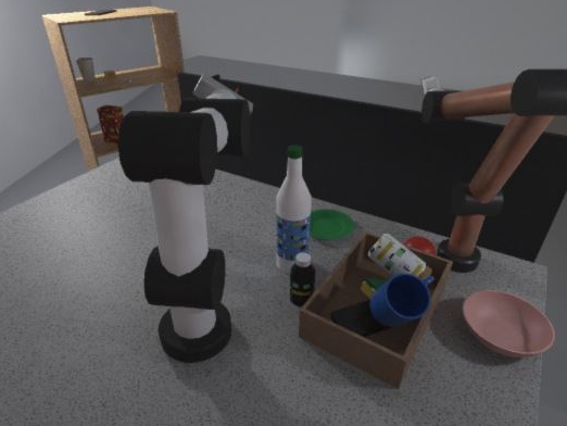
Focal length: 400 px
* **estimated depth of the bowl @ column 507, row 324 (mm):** 810
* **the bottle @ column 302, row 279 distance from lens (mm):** 806
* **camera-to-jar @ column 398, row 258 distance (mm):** 823
